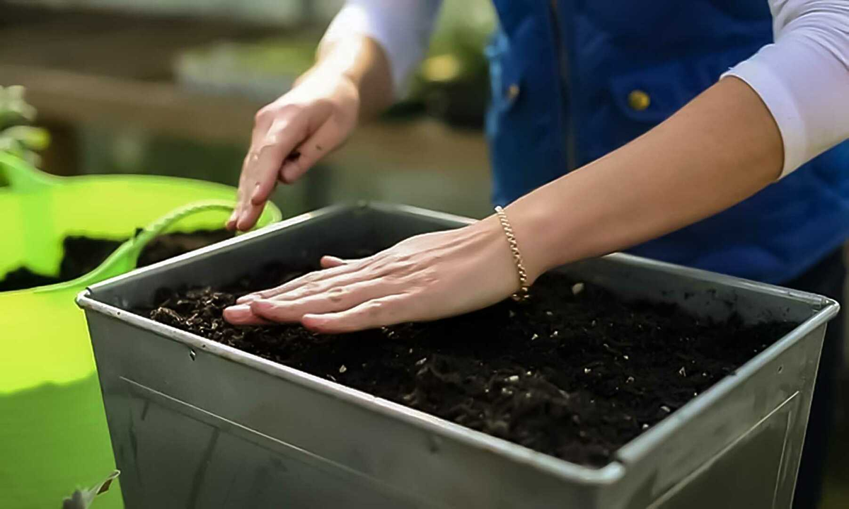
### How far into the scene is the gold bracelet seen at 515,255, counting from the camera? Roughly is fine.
The gold bracelet seen at 515,255 sits about 94 cm away.

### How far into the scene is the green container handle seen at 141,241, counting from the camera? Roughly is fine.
The green container handle seen at 141,241 sits about 106 cm away.

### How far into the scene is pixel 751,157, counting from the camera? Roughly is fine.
Pixel 751,157 sits about 94 cm away.

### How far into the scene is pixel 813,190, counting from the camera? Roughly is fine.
Pixel 813,190 sits about 121 cm away.

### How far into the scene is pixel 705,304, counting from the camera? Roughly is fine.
Pixel 705,304 sits about 100 cm away.

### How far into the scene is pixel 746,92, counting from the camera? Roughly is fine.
Pixel 746,92 sits about 94 cm away.

